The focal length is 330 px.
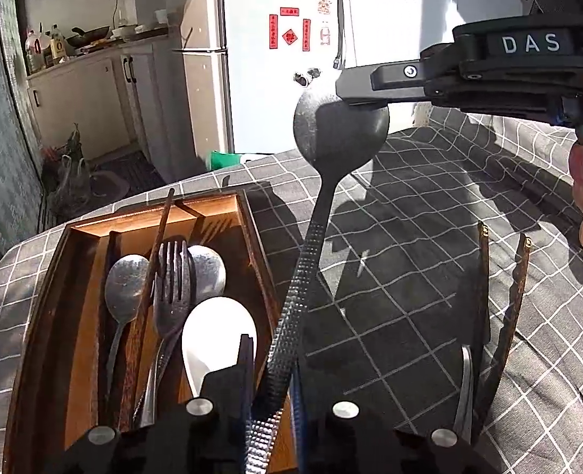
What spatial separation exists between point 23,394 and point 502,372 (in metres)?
0.303

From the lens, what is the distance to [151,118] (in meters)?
1.206

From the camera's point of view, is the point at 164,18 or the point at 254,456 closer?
the point at 254,456

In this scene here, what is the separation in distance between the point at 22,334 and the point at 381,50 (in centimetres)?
98.0

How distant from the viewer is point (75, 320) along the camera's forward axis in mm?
190

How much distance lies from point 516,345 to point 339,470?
0.645 ft

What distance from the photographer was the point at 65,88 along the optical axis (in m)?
1.389

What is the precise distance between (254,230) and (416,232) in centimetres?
14.9

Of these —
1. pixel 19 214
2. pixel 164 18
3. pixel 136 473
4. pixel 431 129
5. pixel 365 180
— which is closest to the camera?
pixel 136 473

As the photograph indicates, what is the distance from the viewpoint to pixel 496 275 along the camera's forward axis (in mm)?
242

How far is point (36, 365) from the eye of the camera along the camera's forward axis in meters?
0.148

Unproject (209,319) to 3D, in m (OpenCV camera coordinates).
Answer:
(-0.045, 0.045, 0.171)

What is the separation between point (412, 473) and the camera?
6.1 cm

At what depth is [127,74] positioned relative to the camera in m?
1.281

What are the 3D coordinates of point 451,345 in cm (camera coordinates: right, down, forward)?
(10.8, 7.0, 19.1)

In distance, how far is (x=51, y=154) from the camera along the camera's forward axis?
1.324 metres

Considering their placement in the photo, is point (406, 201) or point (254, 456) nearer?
point (254, 456)

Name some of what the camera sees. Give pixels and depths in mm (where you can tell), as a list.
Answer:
- white ceramic spoon (215, 336): 167 mm
- long black spoon (311, 251)
- metal spoon (125, 283): 205 mm
- dark fork (173, 283): 206 mm
- chopstick (155, 256): 213 mm
- metal utensil (467, 389): 165 mm
